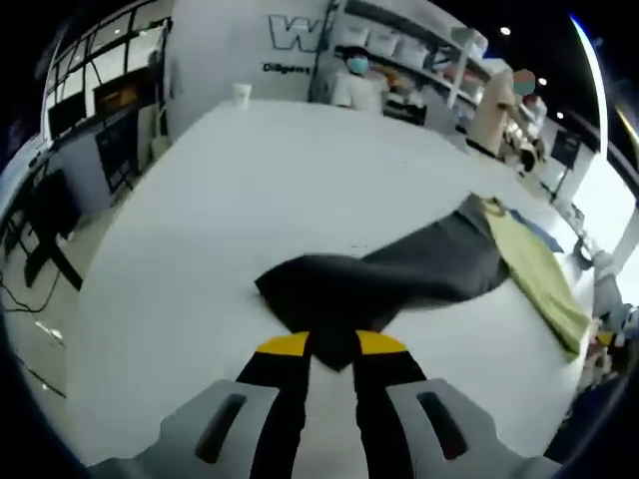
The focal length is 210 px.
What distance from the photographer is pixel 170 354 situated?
0.104 m

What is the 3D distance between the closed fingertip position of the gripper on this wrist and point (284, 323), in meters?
0.035

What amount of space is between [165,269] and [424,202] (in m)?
0.359

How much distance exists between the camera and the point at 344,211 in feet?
0.832

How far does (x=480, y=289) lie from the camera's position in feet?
0.645

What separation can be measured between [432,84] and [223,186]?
3.156 metres

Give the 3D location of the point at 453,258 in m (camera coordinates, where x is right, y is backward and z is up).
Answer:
(0.157, -0.223, -0.024)

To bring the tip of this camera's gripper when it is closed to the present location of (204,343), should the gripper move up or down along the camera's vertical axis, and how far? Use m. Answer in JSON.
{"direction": "down", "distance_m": 0.023}

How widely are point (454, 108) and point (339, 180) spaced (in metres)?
3.016

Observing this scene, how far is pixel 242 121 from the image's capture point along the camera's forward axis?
476 millimetres

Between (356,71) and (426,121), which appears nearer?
(356,71)

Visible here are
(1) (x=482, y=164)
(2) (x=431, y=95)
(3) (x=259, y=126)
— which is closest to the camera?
(3) (x=259, y=126)

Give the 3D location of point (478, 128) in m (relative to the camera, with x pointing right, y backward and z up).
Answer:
(1.135, -1.092, 0.817)

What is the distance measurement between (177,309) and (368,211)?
0.771 ft

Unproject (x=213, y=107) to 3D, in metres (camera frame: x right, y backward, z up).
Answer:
(-1.259, -1.816, 1.493)

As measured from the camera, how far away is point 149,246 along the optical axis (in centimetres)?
16.1

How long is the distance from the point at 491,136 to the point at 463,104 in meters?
1.710

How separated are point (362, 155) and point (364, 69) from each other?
55.80 inches

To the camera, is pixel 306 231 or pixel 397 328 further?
pixel 306 231

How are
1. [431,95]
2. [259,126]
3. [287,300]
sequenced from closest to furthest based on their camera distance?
[287,300] < [259,126] < [431,95]

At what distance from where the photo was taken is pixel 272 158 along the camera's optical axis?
32.6 cm

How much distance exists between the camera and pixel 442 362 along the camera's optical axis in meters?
0.135

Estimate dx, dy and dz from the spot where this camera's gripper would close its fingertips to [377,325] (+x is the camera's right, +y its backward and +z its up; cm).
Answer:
(4.4, -2.8, -1.7)

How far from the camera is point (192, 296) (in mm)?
141

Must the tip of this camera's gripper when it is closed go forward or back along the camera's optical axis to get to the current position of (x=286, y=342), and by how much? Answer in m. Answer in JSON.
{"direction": "back", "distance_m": 0.032}

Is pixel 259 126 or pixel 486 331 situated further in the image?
pixel 259 126

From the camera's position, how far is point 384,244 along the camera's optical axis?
224 millimetres
